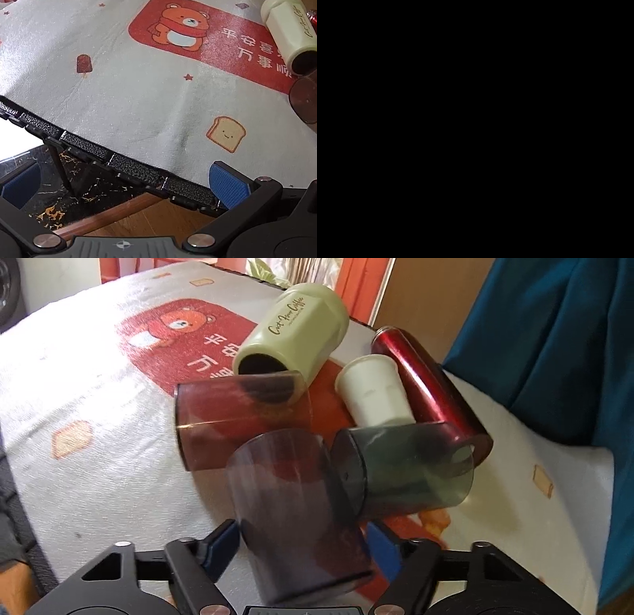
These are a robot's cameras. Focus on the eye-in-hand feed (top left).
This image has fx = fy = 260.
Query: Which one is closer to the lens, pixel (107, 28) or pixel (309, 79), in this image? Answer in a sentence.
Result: Checking pixel (107, 28) against pixel (309, 79), the one with less depth is pixel (309, 79).
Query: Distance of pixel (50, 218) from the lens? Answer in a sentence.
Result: From the look of it, pixel (50, 218) is 64.9 cm from the camera.
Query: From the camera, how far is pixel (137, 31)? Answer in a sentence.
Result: From the lens, pixel (137, 31) is about 37.6 cm away.
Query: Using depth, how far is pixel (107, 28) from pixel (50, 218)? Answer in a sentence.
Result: The distance of pixel (107, 28) from pixel (50, 218) is about 53.5 cm.
